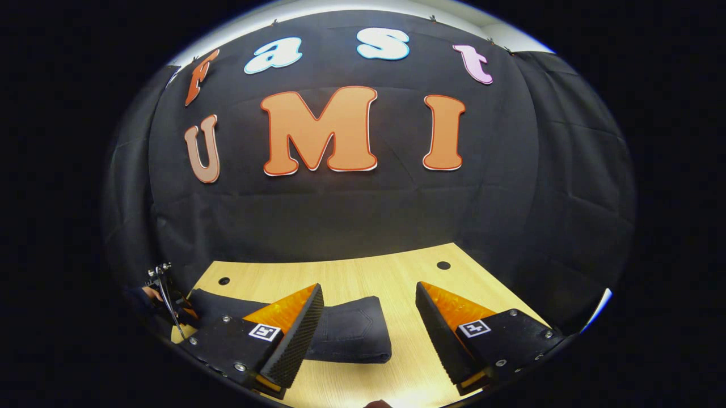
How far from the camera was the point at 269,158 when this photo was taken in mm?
487

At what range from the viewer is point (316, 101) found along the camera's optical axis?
42.6cm

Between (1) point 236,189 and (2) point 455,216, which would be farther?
(2) point 455,216

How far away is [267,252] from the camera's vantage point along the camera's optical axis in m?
0.646

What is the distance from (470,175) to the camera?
0.616 meters

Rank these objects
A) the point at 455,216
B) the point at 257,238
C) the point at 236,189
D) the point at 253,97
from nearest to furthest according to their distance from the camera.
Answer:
1. the point at 253,97
2. the point at 236,189
3. the point at 257,238
4. the point at 455,216

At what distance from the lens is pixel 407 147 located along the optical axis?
1.744 feet

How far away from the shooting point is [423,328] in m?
0.356

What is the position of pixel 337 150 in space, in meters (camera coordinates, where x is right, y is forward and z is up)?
(-0.076, 0.506, 0.197)

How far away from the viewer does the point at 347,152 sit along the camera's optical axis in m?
0.513

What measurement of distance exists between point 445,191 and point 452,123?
29.1 cm

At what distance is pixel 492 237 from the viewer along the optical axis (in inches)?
28.49

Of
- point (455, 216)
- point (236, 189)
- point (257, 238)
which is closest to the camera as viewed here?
point (236, 189)

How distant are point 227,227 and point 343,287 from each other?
0.529 metres

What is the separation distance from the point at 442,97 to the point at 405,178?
1.166 ft

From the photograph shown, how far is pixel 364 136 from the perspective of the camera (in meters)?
0.497

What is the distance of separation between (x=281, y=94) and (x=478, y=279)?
969 millimetres

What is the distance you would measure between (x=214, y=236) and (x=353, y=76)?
874 mm

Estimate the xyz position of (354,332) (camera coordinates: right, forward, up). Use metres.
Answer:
(-0.021, 0.334, -0.332)

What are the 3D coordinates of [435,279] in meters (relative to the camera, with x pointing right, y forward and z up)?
(0.257, 0.559, -0.284)

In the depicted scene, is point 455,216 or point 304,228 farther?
point 455,216

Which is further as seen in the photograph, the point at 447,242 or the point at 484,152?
the point at 447,242

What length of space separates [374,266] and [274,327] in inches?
24.71
